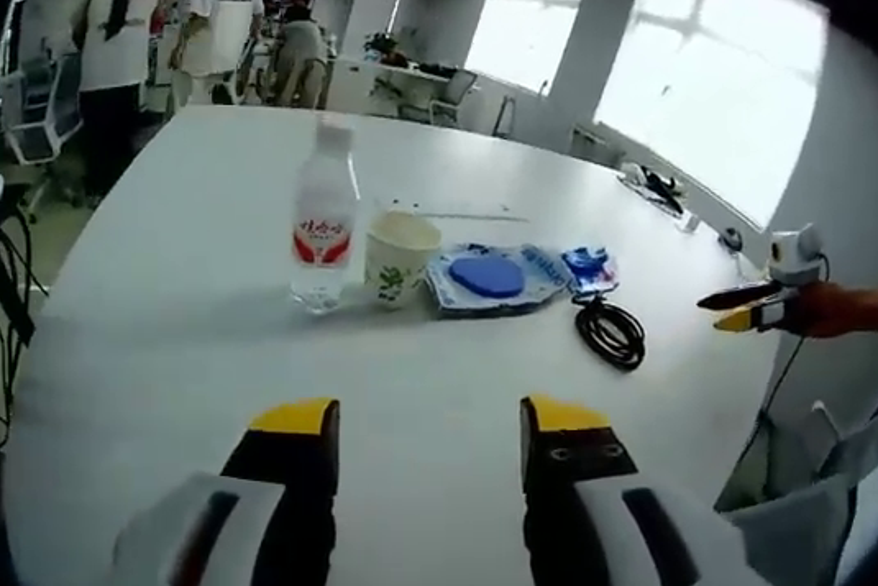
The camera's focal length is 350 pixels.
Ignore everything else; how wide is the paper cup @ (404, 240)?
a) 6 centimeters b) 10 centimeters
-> a) 6 centimeters
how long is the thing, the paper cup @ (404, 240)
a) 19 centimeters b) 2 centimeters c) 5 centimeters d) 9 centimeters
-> d) 9 centimeters
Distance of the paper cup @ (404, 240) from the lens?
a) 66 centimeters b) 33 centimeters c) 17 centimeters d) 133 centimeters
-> b) 33 centimeters
